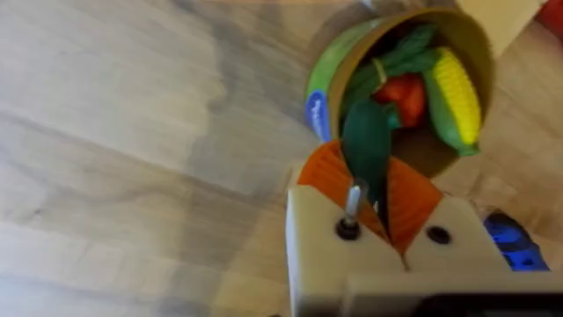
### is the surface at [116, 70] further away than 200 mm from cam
yes

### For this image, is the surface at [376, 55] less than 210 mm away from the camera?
no

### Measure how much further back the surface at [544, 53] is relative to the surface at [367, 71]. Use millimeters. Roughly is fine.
134 mm more distance.

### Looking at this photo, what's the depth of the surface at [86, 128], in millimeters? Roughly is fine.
Its depth is about 271 mm.

